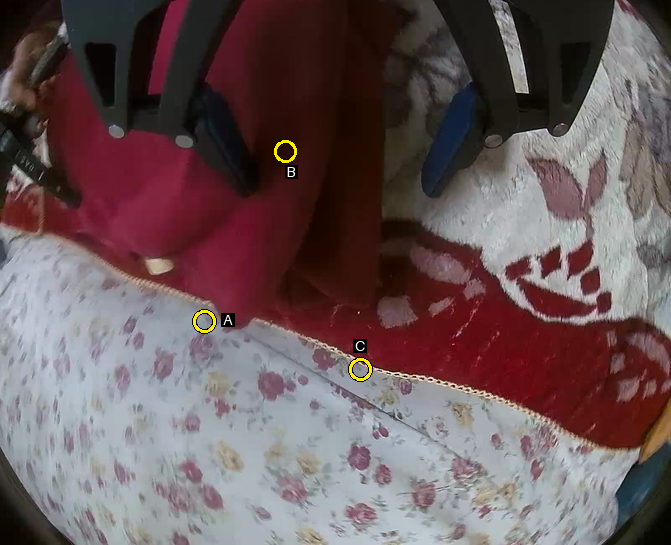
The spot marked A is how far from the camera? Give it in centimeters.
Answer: 22.6
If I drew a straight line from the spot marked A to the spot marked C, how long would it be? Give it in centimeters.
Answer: 15.7
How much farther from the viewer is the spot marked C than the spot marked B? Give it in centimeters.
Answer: 12.0
